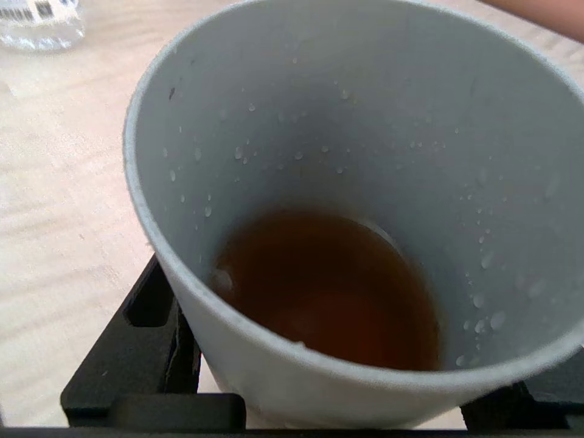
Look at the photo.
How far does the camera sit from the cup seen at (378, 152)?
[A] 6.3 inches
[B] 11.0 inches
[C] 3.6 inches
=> [C] 3.6 inches
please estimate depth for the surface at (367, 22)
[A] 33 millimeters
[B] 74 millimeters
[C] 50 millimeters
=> [B] 74 millimeters
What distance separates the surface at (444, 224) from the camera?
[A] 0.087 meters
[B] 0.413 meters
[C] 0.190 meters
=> [A] 0.087 meters
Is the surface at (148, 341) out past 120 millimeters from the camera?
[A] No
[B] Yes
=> [A] No
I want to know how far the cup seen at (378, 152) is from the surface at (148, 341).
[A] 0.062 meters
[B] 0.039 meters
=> [A] 0.062 meters
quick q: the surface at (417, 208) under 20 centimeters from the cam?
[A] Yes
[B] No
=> [A] Yes
